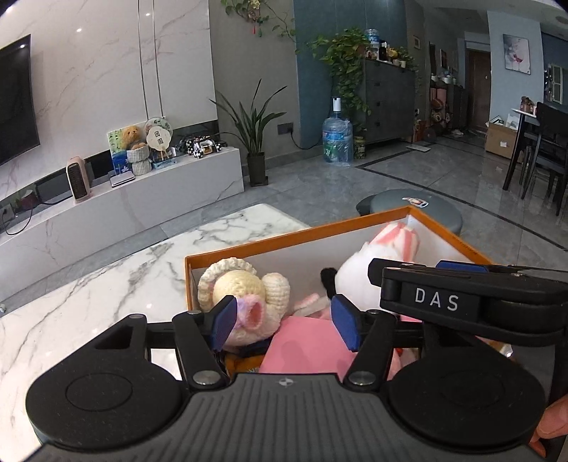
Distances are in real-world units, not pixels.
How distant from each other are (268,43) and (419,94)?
2816mm

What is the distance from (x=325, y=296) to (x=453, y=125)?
515.3 cm

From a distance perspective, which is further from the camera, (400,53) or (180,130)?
(400,53)

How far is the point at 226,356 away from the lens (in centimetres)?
22.1

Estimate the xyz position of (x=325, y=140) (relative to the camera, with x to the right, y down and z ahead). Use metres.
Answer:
(0.329, -0.816, 2.105)

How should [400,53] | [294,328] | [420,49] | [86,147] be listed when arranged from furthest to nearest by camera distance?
[420,49] > [400,53] > [86,147] > [294,328]

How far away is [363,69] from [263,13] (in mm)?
992

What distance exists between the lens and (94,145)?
118.9 cm

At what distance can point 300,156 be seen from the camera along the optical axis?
226.3cm

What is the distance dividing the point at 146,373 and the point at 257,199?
159.9 cm

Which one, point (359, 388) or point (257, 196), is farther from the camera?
point (257, 196)

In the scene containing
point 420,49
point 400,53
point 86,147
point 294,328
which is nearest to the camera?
point 294,328

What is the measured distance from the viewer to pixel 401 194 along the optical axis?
627 millimetres

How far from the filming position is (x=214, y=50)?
1.434 meters

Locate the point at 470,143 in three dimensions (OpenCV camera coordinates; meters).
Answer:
(2.916, -1.495, 3.252)

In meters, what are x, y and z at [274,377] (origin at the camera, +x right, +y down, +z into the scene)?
(-0.003, 0.036, 0.061)

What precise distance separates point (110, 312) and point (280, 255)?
28.4cm

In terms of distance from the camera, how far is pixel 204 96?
4.978 ft

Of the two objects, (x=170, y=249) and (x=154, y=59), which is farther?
(x=154, y=59)

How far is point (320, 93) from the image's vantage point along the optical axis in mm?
2115

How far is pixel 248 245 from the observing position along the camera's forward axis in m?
0.264

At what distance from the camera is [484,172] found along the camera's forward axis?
2.046 meters

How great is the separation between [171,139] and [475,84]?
249.44 inches
